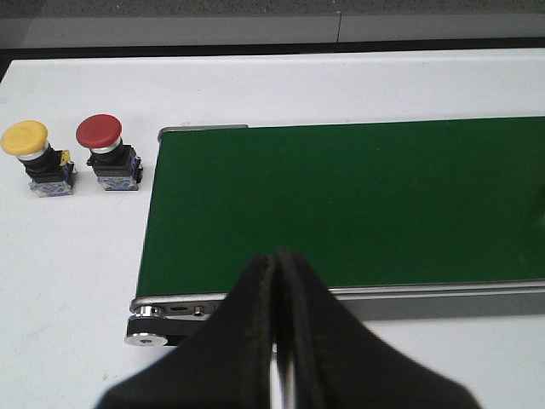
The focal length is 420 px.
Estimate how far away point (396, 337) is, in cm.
33.1
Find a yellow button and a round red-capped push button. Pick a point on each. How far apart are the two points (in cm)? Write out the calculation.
Yellow button: pixel (23, 138), depth ~ 35.9 cm
Round red-capped push button: pixel (99, 131), depth ~ 36.2 cm
Difference across the image ~ 6.3 cm
Depth difference = 36.2 - 35.9 = 0.3 cm
Distance = sqrt(difference across the image**2 + depth difference**2) = sqrt(6.3**2 + 0.3**2) = 6.3 cm
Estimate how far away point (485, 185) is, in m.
0.331
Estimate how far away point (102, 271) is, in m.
0.367
